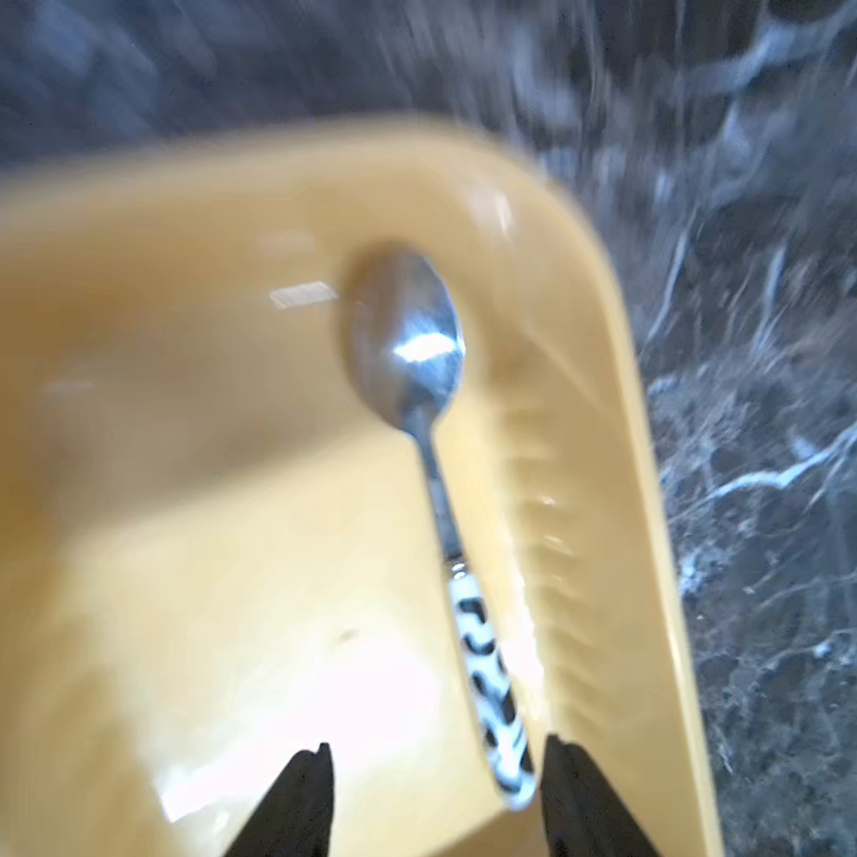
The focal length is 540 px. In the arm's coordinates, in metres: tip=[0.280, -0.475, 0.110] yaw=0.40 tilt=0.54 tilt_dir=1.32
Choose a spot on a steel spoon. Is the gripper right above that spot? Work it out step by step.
Steel spoon: at (402, 336)
Going straight down, the gripper lands at: (336, 611)
Gap right in the picture ≈ 0.019 m
Gap up in the picture ≈ 0.084 m
Picture right, in the arm's axes = (cos(yaw), sin(yaw)) = (cos(0.40), sin(0.40)) = (0.921, 0.389)
Picture up, in the arm's axes = (-sin(yaw), cos(yaw)) = (-0.389, 0.921)
Move = gap right * picture right + gap up * picture up = 0.019 * (0.921, 0.389) + 0.084 * (-0.389, 0.921) = (-0.015, 0.085) m
Target = tip + move = (0.280, -0.475) + (-0.015, 0.085) = (0.265, -0.390) m
Distance to move = sqrt((-0.015)^2 + 0.085^2) = 0.086 m
Lined up (within 0.02 m)? 0.086 >= 0.02, so no
